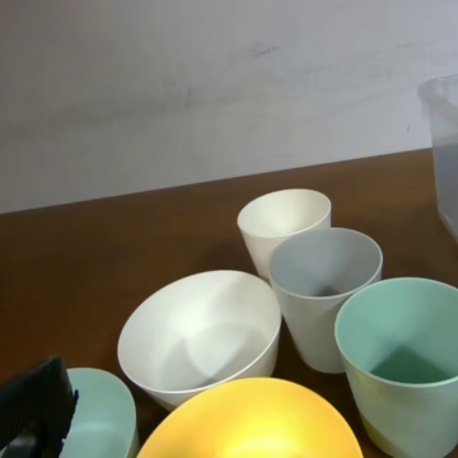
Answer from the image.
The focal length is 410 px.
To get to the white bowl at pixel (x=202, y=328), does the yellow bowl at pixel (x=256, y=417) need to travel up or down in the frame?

Up

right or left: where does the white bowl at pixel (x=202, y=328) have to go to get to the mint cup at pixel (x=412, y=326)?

Right

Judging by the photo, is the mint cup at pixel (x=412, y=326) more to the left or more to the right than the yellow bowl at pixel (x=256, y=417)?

Right

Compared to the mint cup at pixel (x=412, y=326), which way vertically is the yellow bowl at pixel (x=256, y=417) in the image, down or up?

Down

